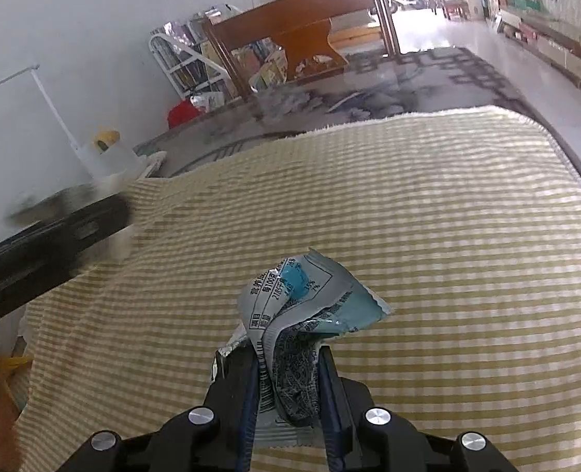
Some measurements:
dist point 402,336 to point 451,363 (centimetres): 3.8
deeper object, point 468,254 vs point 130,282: point 130,282
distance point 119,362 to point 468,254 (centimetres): 33.5
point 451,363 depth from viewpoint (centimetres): 16.6
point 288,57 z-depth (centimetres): 66.3
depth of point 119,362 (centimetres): 27.2
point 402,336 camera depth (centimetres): 19.1
